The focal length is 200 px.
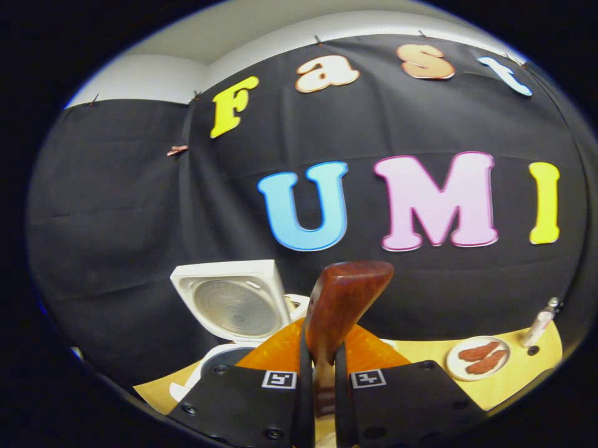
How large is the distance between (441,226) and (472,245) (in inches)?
4.75

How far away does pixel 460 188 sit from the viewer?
15.72 inches

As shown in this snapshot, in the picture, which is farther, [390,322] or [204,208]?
[204,208]

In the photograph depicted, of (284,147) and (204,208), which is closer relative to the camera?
(284,147)

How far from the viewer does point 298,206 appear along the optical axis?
63.4 centimetres

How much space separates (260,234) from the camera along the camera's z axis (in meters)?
0.701

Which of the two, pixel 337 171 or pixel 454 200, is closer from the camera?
pixel 454 200

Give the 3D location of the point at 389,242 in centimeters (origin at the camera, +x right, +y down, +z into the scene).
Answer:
(25.4, 5.9, 52.2)

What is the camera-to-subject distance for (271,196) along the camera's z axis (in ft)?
2.172

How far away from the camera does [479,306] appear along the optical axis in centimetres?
38.1

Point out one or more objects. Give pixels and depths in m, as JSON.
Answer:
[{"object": "wooden spoon", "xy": [334, 305], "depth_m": 0.071}]

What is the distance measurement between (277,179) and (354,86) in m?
0.449

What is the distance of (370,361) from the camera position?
0.235 ft

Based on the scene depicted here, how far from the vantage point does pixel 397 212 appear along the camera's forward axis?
499 millimetres

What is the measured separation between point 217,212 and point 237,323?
1.566ft

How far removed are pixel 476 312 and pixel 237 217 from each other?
92.3 cm

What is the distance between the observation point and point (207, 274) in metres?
0.304

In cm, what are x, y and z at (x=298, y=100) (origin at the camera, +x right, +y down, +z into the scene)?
(-1.8, -50.0, 58.4)
